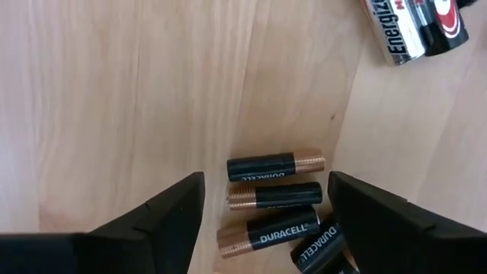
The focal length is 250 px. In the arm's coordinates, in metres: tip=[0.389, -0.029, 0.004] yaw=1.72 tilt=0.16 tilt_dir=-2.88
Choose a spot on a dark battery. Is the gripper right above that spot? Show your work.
Dark battery: at (300, 194)
Spot straight below the gripper: (267, 180)
Offset right in the image ~ 0.014 m
Offset up in the image ~ -0.006 m
Image right, in the arm's axes = (cos(yaw), sin(yaw)) = (cos(1.72), sin(1.72)) = (-0.149, 0.989)
Image up, in the arm's axes = (-sin(yaw), cos(yaw)) = (-0.989, -0.149)
Move = offset right * image right + offset up * image up = 0.014 * (-0.149, 0.989) + (-0.006) * (-0.989, -0.149) = (0.004, 0.015) m
Goal = tip + move = (0.389, -0.029) + (0.004, 0.015) = (0.393, -0.014) m
Distance to move = sqrt(0.004**2 + 0.015**2) = 0.016 m
Lined up (within 0.02 m)? 0.016 < 0.02, so yes
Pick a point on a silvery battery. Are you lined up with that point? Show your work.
Silvery battery: at (396, 26)
Spot straight below the gripper: (267, 180)
Offset right in the image ~ 0.045 m
Offset up in the image ~ 0.062 m
Image right, in the arm's axes = (cos(yaw), sin(yaw)) = (cos(1.72), sin(1.72)) = (-0.149, 0.989)
Image up, in the arm's axes = (-sin(yaw), cos(yaw)) = (-0.989, -0.149)
Move = offset right * image right + offset up * image up = 0.045 * (-0.149, 0.989) + 0.062 * (-0.989, -0.149) = (-0.068, 0.035) m
Goal = tip + move = (0.389, -0.029) + (-0.068, 0.035) = (0.321, 0.006) m
Distance to move = sqrt((-0.068)**2 + 0.035**2) = 0.076 m
Lined up (within 0.02 m)? 0.076 >= 0.02, so no
